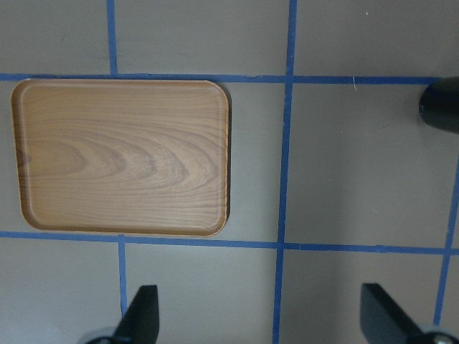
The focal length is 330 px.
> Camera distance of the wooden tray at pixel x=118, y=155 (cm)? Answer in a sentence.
The wooden tray at pixel x=118, y=155 has a depth from the camera of 48.2 cm.
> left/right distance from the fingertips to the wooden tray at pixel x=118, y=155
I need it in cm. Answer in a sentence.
Measured sideways from the fingers, the position of the wooden tray at pixel x=118, y=155 is 17.7 cm to the left.
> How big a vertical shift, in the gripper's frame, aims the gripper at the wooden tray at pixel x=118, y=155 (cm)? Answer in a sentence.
In the gripper frame, the vertical correction needed to align with the wooden tray at pixel x=118, y=155 is 4.8 cm up.
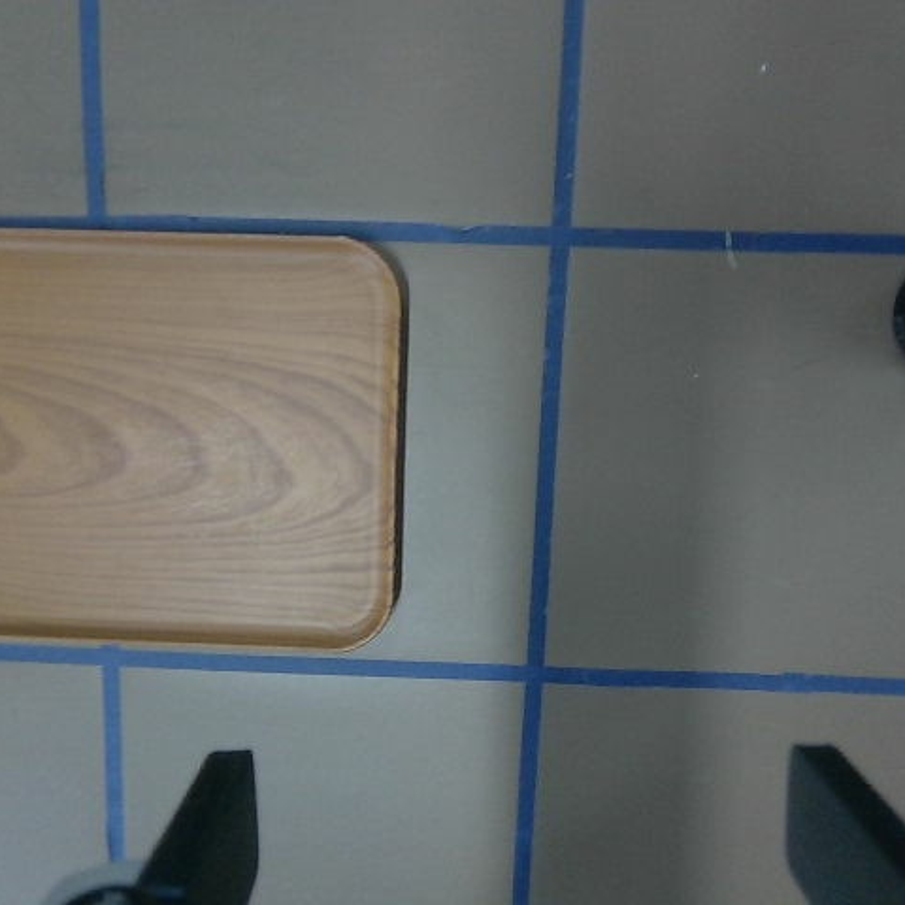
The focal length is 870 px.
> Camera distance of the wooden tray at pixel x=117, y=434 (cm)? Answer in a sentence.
The wooden tray at pixel x=117, y=434 has a depth from the camera of 47.5 cm.
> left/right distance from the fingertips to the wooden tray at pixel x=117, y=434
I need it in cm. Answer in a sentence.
Measured sideways from the fingers, the position of the wooden tray at pixel x=117, y=434 is 19.3 cm to the left.
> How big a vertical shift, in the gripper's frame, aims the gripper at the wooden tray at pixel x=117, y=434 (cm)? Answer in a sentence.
In the gripper frame, the vertical correction needed to align with the wooden tray at pixel x=117, y=434 is 3.5 cm up.
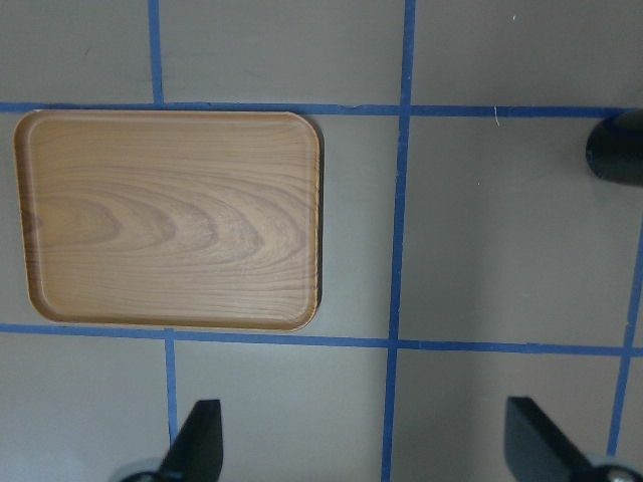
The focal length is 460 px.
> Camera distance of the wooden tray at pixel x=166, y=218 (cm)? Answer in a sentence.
The wooden tray at pixel x=166, y=218 has a depth from the camera of 48.1 cm.
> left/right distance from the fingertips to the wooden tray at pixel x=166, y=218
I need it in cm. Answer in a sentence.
Measured sideways from the fingers, the position of the wooden tray at pixel x=166, y=218 is 17.6 cm to the left.
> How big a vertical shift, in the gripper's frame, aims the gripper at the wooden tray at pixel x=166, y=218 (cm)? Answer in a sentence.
In the gripper frame, the vertical correction needed to align with the wooden tray at pixel x=166, y=218 is 4.8 cm up.
